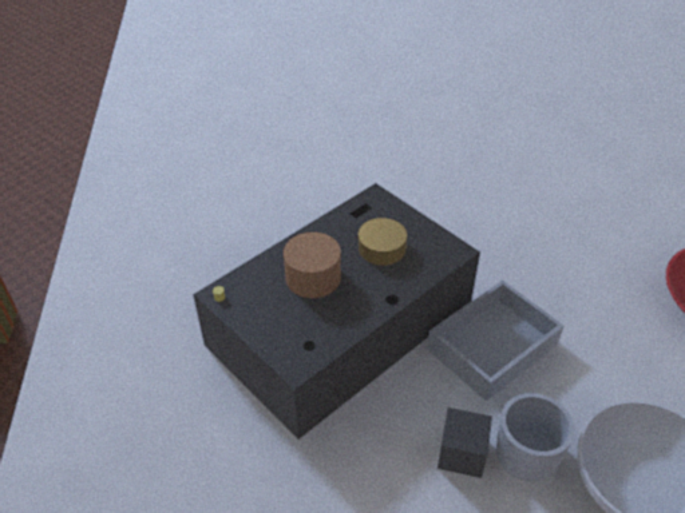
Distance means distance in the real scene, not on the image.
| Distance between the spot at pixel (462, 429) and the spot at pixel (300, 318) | 137 mm |
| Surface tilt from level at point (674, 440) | 51 degrees |
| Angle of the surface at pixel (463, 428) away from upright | 90 degrees |
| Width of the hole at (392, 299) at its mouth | 10 mm |
